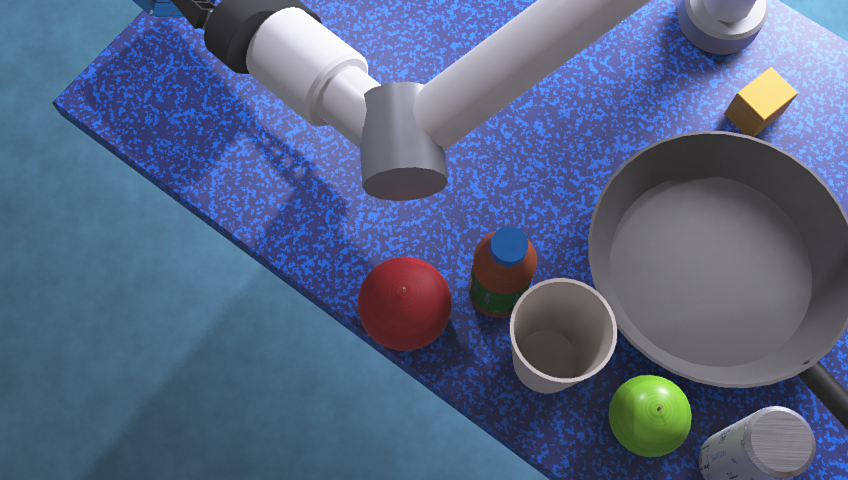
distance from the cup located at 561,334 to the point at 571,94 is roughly 25 centimetres
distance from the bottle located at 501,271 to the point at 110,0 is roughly 121 centimetres
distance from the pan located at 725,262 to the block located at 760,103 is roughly 15 centimetres
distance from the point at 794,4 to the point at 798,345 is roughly 106 centimetres
